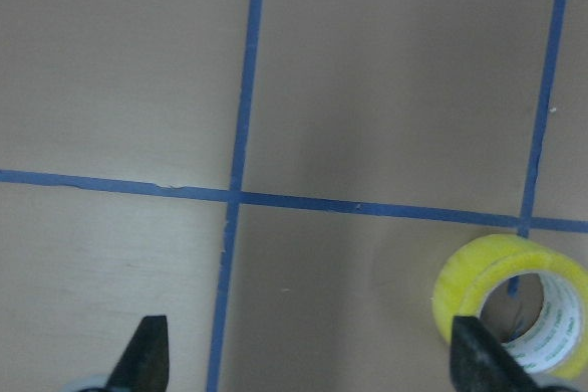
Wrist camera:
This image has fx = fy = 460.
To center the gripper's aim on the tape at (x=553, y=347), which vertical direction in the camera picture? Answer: Down.
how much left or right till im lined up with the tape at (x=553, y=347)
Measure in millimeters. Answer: Right 205 mm.
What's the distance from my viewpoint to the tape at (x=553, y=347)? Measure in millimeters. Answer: 354 mm.
